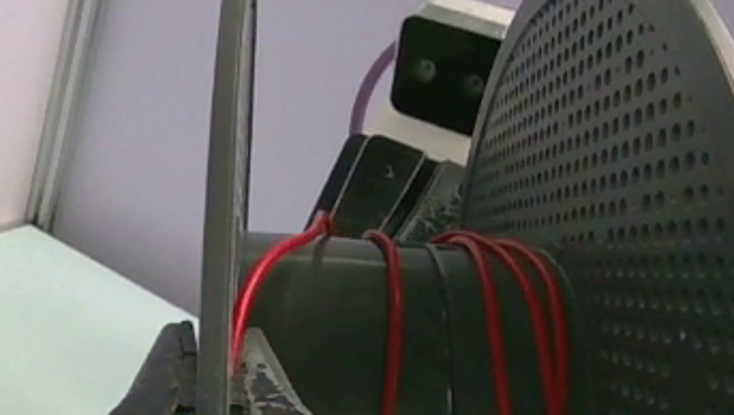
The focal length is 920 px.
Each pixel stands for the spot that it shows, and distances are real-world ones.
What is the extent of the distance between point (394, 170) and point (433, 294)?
14.9cm

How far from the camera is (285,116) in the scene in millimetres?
949

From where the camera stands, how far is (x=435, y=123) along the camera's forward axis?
1.104ft

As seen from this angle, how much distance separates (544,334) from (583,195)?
24 mm

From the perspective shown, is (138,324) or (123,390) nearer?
(123,390)

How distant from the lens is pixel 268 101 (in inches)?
37.52

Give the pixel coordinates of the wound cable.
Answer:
(390, 341)

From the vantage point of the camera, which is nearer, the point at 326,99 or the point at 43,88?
the point at 326,99

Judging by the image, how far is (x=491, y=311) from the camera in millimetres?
164

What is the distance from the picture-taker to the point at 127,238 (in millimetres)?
1053

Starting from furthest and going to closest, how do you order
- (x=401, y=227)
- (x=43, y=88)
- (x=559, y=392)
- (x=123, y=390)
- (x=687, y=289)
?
(x=43, y=88)
(x=123, y=390)
(x=401, y=227)
(x=559, y=392)
(x=687, y=289)

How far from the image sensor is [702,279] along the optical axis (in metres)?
0.125

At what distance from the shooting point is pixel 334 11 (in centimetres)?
91.0

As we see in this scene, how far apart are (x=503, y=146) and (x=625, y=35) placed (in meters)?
0.053

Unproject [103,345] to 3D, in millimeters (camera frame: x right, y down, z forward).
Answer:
(-252, 132, 850)

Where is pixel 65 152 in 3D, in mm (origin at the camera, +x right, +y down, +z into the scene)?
(-360, -65, 1058)

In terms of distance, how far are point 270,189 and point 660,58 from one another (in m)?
0.841

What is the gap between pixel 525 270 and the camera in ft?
0.561
